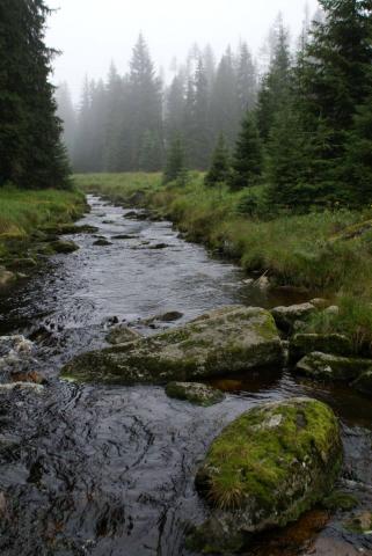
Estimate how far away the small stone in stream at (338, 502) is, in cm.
427.0
